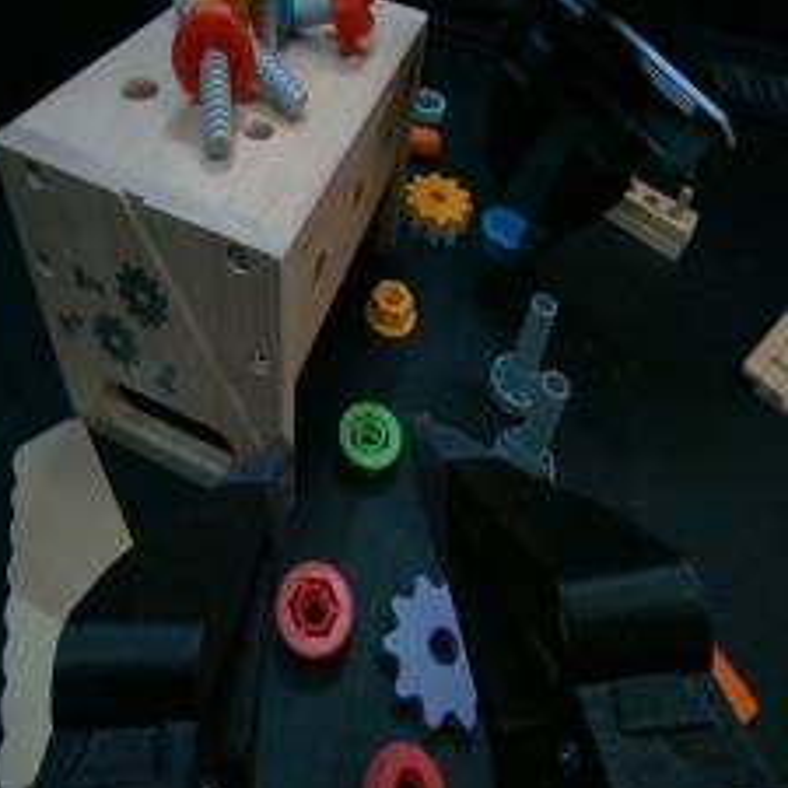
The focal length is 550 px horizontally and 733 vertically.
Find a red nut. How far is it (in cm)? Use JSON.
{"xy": [313, 604], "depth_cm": 23.1}
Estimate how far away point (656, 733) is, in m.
0.059
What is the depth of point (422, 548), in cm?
25.2
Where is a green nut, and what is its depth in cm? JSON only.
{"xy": [365, 439], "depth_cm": 27.9}
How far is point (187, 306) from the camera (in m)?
0.200
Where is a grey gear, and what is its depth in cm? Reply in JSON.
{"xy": [422, 649], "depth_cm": 21.9}
